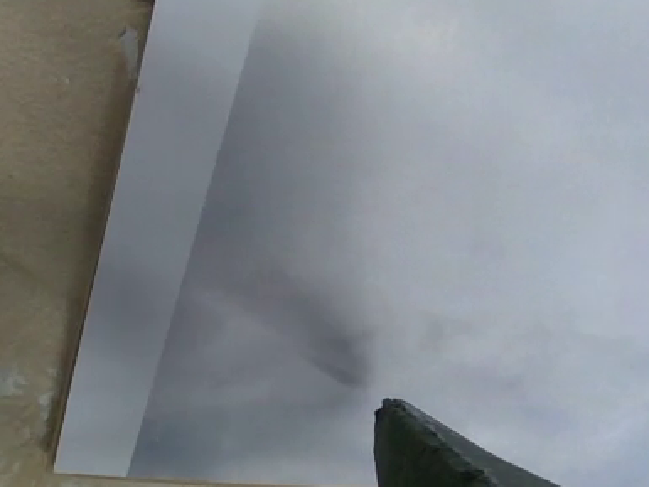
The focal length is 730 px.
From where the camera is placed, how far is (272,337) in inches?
5.81

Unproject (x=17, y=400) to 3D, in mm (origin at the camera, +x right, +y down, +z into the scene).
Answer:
(-63, 32, 140)

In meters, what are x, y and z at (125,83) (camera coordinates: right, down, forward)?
(-0.032, -0.026, 0.116)

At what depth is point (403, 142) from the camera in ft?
0.442

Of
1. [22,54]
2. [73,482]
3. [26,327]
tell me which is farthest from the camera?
[73,482]

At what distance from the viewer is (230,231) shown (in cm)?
13.3

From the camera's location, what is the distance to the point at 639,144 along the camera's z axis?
5.95 inches

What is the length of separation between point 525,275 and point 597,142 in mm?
30

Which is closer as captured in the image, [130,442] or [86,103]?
[86,103]

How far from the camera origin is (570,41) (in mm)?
135

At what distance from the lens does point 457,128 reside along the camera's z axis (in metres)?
0.136

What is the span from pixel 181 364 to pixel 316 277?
0.033 metres

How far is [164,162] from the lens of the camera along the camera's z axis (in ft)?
0.400

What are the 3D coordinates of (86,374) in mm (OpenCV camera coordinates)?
(-47, 26, 138)

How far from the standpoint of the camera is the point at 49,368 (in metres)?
0.138

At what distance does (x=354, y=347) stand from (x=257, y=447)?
33 millimetres

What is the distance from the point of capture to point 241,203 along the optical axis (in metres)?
0.130

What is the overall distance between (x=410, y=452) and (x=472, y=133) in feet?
0.189

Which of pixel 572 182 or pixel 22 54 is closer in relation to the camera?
pixel 22 54

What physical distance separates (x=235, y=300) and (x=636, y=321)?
0.095 metres

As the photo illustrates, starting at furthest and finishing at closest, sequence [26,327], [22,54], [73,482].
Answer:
[73,482] → [26,327] → [22,54]

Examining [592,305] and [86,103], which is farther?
[592,305]

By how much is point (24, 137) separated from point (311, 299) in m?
0.063
